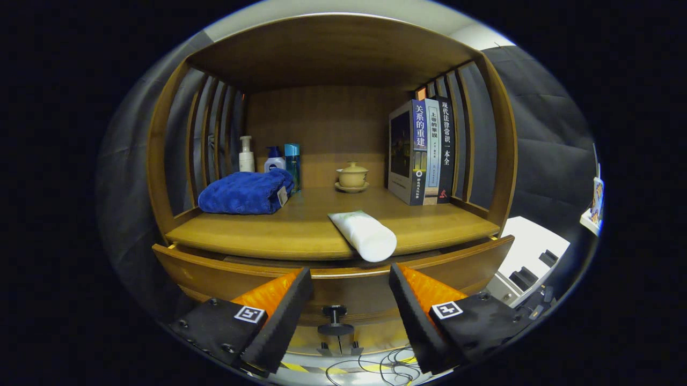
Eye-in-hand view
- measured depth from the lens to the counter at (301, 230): 23.2 cm
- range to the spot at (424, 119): 28.9 cm
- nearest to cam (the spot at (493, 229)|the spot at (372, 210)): The spot at (493, 229)
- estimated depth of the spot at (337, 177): 52.7 cm
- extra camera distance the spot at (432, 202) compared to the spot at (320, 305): 20.5 cm
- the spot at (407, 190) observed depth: 35.1 cm
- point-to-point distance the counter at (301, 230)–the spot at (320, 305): 12.2 cm
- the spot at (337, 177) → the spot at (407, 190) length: 24.2 cm
